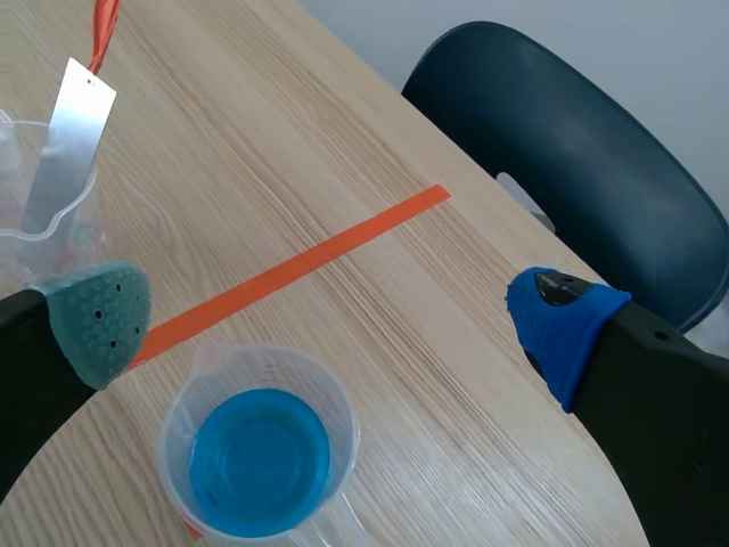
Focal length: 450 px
The camera depth at point x=305, y=239 is 39.4 centimetres.
Of point x=623, y=367 and point x=175, y=266, the camera is farther from point x=175, y=266.
From where the picture was taken, point x=80, y=463 is about 26.8 centimetres away.
The z-distance from the camera to point x=422, y=467 is 31.3 centimetres.
From the viewpoint of this photo, point x=674, y=23 is 83.9 centimetres away.
The range from the camera to point x=658, y=98 is 93.7 centimetres.
